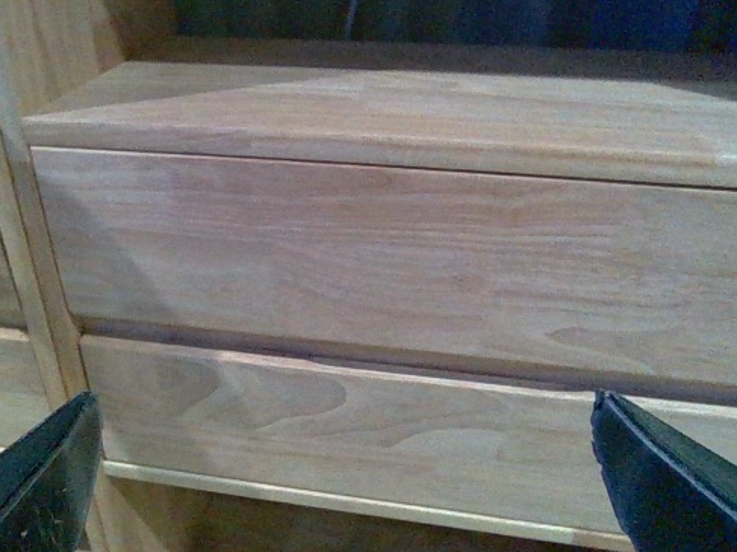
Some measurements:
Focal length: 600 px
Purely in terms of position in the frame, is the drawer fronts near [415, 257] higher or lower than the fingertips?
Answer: higher
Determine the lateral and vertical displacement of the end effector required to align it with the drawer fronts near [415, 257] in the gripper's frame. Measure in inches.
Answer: 2.6 in right, 4.2 in down
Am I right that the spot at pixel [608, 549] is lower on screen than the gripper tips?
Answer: yes
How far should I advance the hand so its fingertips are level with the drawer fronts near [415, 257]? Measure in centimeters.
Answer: 25.5 cm
